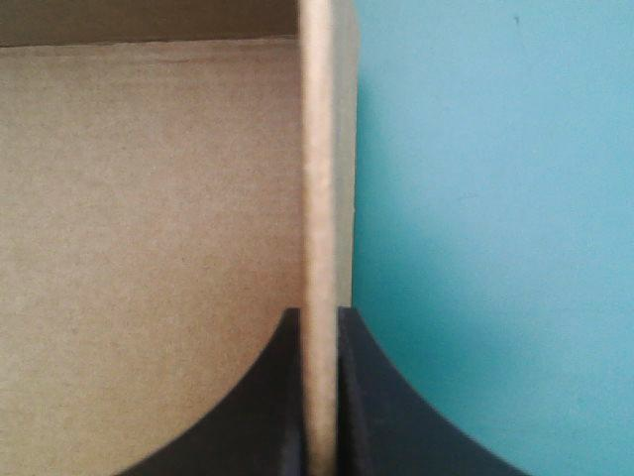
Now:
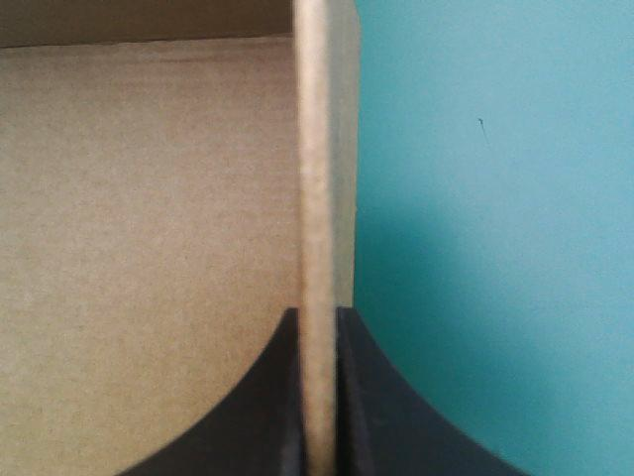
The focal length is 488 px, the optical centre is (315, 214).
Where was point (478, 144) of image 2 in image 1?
[506, 68]
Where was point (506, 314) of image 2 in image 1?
[524, 320]
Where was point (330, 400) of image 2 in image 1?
moved
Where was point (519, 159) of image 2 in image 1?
[563, 96]
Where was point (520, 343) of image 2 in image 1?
[540, 361]
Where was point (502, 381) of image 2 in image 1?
[511, 411]
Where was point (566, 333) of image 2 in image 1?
[604, 351]
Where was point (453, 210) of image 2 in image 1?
[460, 165]
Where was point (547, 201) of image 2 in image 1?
[596, 163]
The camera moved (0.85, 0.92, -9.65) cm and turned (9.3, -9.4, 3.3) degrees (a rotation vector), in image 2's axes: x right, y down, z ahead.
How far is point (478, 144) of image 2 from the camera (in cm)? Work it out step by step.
In image 1: (506, 68)
Lens distortion: small
Without the rotation = (506, 68) rotated by (-9.3, 9.4, -3.3) degrees = (589, 130)
Parallax in x = 589 − 478 = 111 px
Pixels from centre = 589 − 315 = 274 px
Depth = (focal length × move right − pixels from centre × move ahead) / parallax = (488 × 0.85 − 274 × (-9.65)) / 111 = (414.8 − (-2644.1)) / 111 = 3058.9 / 111 = 27.6 cm
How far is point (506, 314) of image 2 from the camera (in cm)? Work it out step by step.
In image 1: (524, 320)
Lens distortion: small
Without the rotation = (524, 320) rotated by (-9.3, 9.4, -3.3) degrees = (651, 405)
Parallax in x = 651 − 506 = 145 px
Pixels from centre = 651 − 315 = 336 px
Depth = (focal length × move right − pixels from centre × move ahead) / parallax = (488 × 0.85 − 336 × (-9.65)) / 145 = (414.8 − (-3242.4)) / 145 = 3657.2 / 145 = 25.2 cm
